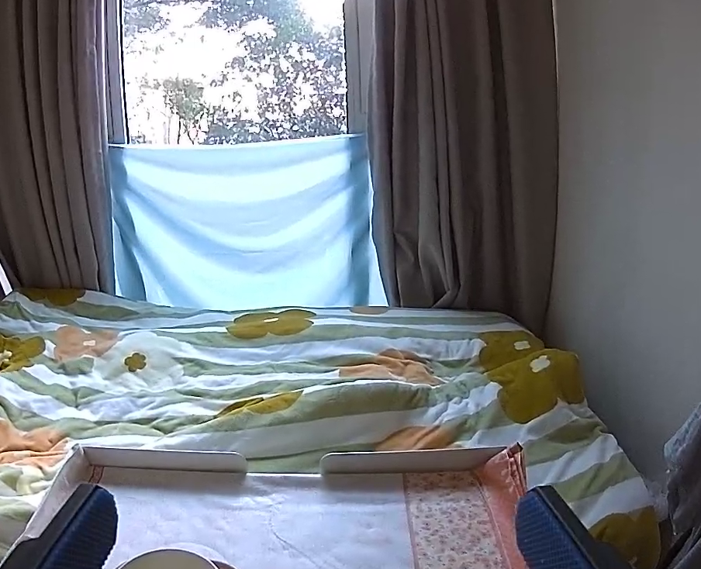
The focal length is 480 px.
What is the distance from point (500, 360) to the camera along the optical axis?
1296 mm

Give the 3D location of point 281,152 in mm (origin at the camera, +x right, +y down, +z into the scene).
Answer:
(-251, -506, 1751)

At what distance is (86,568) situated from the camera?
0.087 meters

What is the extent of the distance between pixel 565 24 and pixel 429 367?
1.298m

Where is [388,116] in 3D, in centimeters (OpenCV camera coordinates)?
(14.0, -59.1, 160.0)

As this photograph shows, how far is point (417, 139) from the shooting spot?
1.585 metres

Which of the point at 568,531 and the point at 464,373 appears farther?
the point at 464,373

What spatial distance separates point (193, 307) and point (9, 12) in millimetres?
1506

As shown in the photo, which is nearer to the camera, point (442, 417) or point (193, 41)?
point (442, 417)

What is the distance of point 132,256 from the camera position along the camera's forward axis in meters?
1.788

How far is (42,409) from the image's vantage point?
3.356 feet

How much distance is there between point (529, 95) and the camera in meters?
1.496

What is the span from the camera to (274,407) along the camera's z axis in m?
1.007

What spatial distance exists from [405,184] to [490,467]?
119.8 cm

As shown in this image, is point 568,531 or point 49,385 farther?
point 49,385

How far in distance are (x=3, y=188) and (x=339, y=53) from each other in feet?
4.671

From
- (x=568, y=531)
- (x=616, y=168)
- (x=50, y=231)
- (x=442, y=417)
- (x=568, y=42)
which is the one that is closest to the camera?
(x=568, y=531)

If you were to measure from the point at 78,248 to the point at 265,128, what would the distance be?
861mm

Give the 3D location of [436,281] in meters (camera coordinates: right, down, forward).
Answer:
(0.314, -0.017, 1.720)

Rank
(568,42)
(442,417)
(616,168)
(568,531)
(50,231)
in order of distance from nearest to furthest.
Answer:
(568,531) < (442,417) < (616,168) < (568,42) < (50,231)

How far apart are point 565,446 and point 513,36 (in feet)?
4.372

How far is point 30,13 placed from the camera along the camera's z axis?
1.325m

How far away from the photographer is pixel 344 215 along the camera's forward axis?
6.019ft
